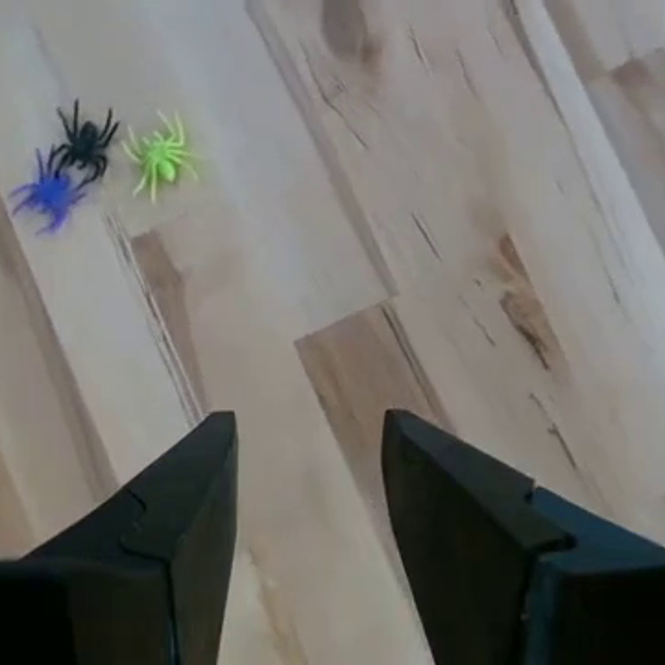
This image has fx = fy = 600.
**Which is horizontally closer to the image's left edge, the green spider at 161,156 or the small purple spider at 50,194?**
The small purple spider

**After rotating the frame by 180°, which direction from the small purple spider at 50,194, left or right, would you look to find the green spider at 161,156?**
Left

